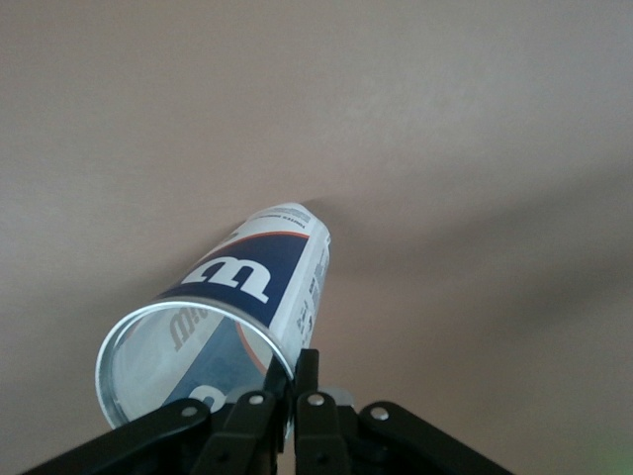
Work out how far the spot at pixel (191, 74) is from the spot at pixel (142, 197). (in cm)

11.7 cm

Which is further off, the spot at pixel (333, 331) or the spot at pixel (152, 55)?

The spot at pixel (333, 331)

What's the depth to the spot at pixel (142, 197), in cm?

34.1 cm

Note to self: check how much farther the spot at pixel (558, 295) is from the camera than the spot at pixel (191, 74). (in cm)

8.3 cm

